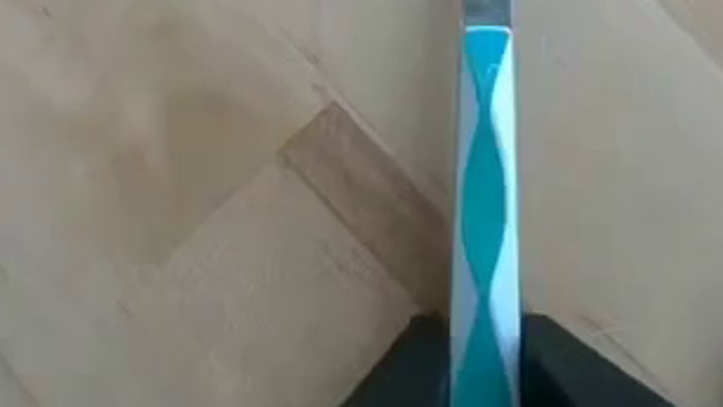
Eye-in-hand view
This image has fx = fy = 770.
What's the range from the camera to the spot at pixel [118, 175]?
About 4.0 inches
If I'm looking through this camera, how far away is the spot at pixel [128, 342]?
About 4.0 inches
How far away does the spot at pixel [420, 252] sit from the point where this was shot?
About 3.9 inches
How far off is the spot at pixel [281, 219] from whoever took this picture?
About 3.9 inches
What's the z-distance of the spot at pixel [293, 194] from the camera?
About 3.9 inches
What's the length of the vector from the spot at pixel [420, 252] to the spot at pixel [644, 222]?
About 1.1 inches
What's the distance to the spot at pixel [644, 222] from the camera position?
About 3.8 inches
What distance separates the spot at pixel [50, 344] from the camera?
About 4.1 inches
